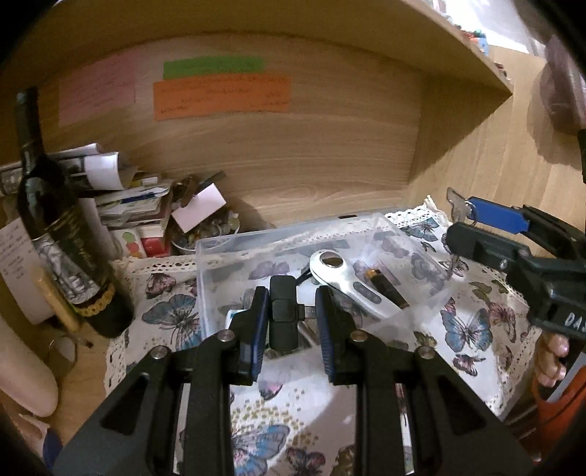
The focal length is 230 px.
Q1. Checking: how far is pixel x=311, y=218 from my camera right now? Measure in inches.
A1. approximately 18.0 inches

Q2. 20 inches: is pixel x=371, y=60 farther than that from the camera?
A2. no

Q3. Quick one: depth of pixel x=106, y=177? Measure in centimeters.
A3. approximately 17.0 centimeters

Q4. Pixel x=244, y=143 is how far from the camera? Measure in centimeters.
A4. approximately 32.5 centimeters

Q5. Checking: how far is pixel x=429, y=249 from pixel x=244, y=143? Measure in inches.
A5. approximately 14.8 inches

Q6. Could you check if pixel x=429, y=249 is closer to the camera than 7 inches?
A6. no

